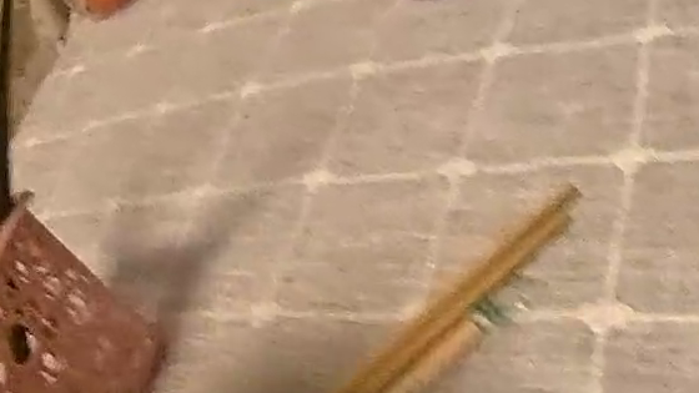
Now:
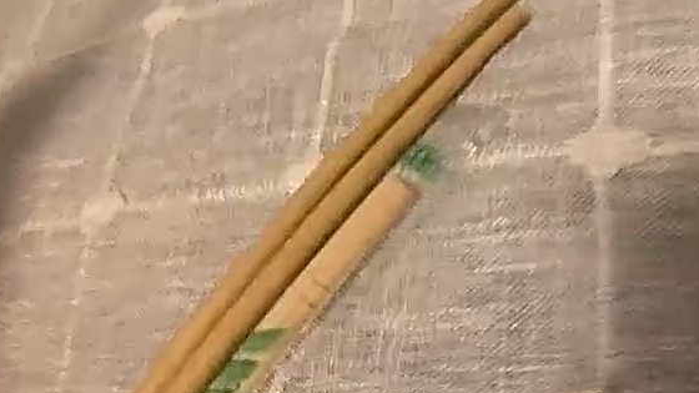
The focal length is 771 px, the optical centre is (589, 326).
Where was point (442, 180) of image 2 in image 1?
[501, 325]
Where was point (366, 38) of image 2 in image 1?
[462, 220]
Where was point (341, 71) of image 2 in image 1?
[443, 242]
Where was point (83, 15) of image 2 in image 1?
[254, 162]
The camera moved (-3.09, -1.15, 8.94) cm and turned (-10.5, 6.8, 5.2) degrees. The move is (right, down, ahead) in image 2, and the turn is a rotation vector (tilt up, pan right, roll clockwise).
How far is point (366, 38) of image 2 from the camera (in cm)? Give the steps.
Same point in image 1: (462, 220)
Lens distortion: too large to triangulate
Depth ~ 18.3 cm
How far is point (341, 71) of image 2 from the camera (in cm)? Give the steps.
Same point in image 1: (443, 242)
Lens distortion: too large to triangulate
Depth ~ 18.1 cm
